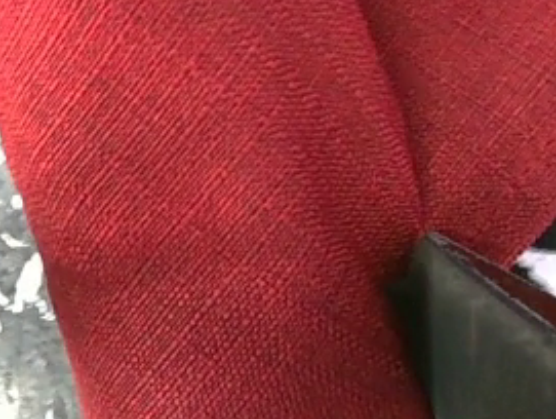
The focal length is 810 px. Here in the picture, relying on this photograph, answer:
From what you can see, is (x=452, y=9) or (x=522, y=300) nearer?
(x=522, y=300)

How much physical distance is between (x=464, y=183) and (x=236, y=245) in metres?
0.044

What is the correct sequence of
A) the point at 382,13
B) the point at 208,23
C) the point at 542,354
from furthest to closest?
the point at 382,13, the point at 208,23, the point at 542,354

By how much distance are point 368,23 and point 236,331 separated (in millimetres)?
59

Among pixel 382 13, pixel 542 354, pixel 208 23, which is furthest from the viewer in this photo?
pixel 382 13

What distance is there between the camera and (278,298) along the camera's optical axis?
0.423ft

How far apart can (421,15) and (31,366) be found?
121mm

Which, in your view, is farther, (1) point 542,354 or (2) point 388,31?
(2) point 388,31

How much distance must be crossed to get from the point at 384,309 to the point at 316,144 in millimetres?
30

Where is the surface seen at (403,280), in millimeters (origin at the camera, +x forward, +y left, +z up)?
(143, -21, -12)

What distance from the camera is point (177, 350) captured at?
0.130 m

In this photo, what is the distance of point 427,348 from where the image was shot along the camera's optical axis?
142 mm

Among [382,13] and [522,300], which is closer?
[522,300]

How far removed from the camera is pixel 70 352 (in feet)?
0.458

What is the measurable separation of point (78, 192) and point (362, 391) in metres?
0.056

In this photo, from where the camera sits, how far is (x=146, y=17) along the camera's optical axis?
0.121 meters

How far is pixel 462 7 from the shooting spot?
0.140 m

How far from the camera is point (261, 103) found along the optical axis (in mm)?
125

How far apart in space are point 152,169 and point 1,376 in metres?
0.096

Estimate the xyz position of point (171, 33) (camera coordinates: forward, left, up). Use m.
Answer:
(0.121, 0.016, 0.027)

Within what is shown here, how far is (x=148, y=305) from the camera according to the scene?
129mm

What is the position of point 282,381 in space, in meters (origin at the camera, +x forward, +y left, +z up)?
(0.131, 0.000, -0.027)

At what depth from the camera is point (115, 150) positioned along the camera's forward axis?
0.125 metres
